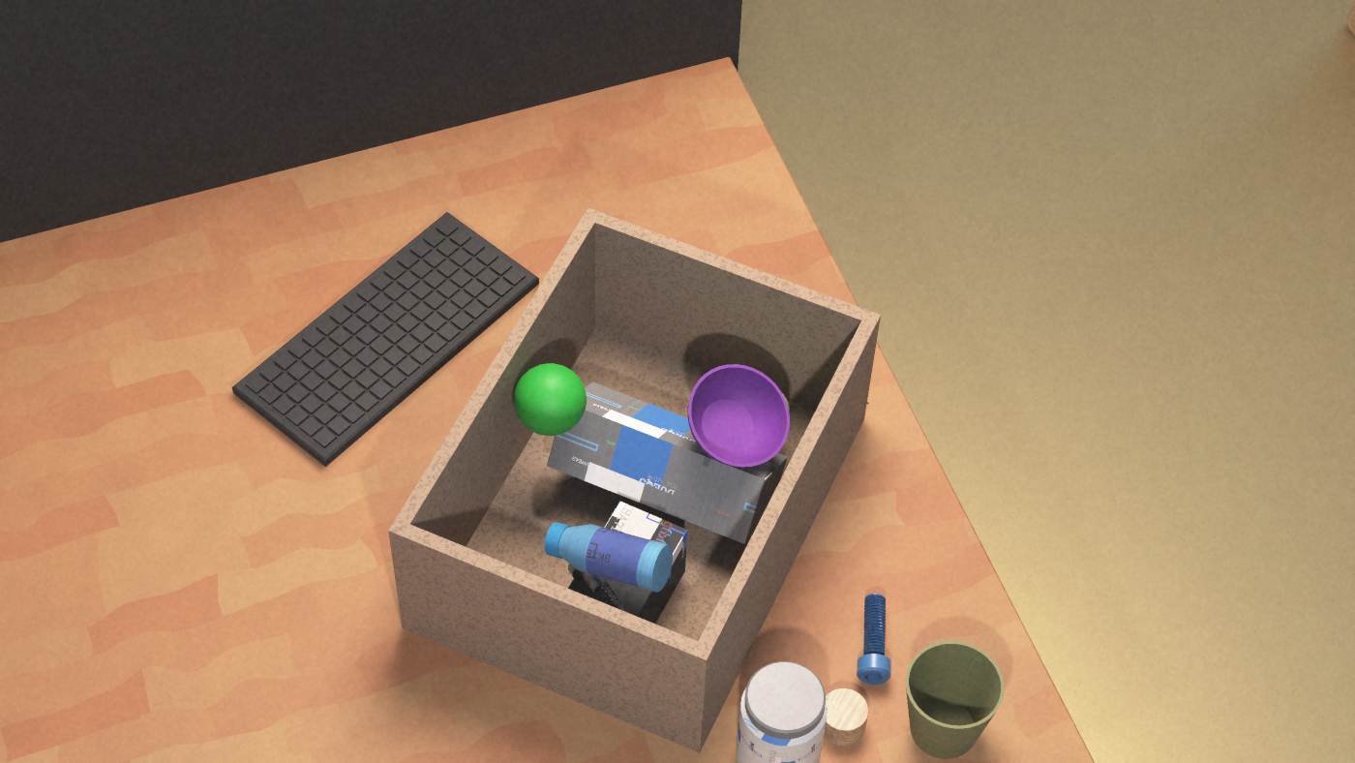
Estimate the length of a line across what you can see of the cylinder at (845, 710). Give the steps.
Actual span ~ 5.0 cm
Opposite edges: (844, 745), (847, 689)
Apparent span = sqrt((847 - 844)**2 + (745 - 689)**2) = 56 px
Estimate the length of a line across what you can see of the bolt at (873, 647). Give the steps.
Actual span ~ 8.4 cm
Opposite edges: (873, 594), (873, 684)
Apparent span = 684 - 594 = 90 px
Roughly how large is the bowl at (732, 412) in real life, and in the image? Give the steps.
Actual span ~ 9.7 cm
Opposite edges: (691, 392), (785, 439)
Apparent span = sqrt((785 - 691)**2 + (439 - 392)**2) = 105 px
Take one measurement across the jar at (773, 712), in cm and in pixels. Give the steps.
Actual span ~ 7.3 cm
Opposite edges: (740, 712), (827, 712)
Apparent span = 827 - 740 = 87 px
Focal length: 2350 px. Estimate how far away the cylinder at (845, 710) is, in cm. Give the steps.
Distance = focal length * actual span / apparent span = 2350 * 5.0 / 56 = 209.8 cm
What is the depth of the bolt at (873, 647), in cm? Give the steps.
Distance = focal length * actual span / apparent span = 2350 * 8.4 / 90 = 219.3 cm
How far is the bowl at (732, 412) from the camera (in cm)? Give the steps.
Distance = focal length * actual span / apparent span = 2350 * 9.7 / 105 = 217.1 cm
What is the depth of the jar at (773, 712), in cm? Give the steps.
Distance = focal length * actual span / apparent span = 2350 * 7.3 / 87 = 197.2 cm
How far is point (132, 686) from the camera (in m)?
2.125
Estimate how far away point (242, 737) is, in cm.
209.9
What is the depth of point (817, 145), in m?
3.391
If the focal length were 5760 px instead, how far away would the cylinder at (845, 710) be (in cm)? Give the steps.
Distance = focal length * actual span / apparent span = 5760 * 5.0 / 56 = 514.3 cm
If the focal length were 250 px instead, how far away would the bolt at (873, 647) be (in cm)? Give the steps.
Distance = focal length * actual span / apparent span = 250 * 8.4 / 90 = 23.3 cm
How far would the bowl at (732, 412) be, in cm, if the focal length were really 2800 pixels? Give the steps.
Distance = focal length * actual span / apparent span = 2800 * 9.7 / 105 = 258.7 cm
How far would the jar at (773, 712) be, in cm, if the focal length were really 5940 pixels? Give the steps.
Distance = focal length * actual span / apparent span = 5940 * 7.3 / 87 = 498.4 cm
